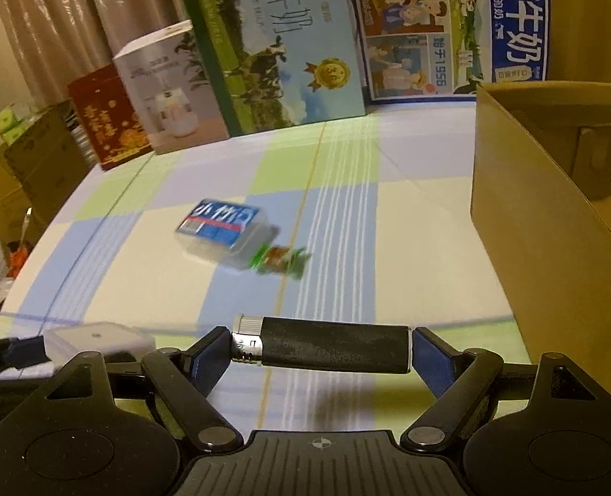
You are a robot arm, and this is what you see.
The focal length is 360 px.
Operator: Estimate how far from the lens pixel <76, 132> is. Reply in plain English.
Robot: The distance from the camera to pixel <76, 132> is 1148 mm.
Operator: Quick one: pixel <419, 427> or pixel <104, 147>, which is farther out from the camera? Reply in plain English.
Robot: Out of pixel <104, 147> and pixel <419, 427>, the one further from the camera is pixel <104, 147>.
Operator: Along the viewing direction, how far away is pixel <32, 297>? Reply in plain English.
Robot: From the viewpoint of this photo, pixel <32, 297> is 360 mm away.
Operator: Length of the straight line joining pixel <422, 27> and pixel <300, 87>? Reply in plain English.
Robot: Between pixel <422, 27> and pixel <300, 87>, the distance is 186 mm.
